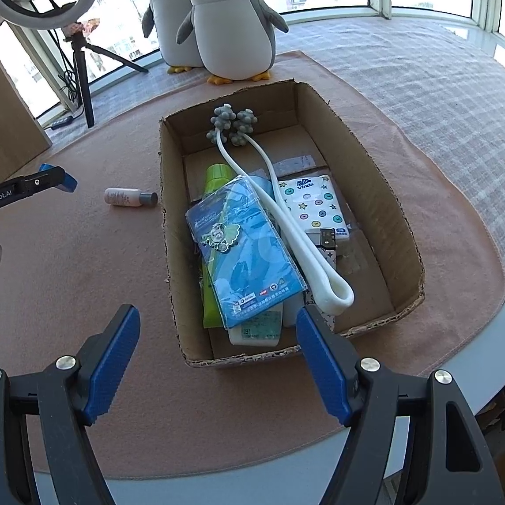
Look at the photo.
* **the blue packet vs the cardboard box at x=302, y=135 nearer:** The blue packet.
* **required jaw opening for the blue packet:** 5.7 cm.
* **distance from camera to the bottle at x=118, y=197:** 30.9 cm.
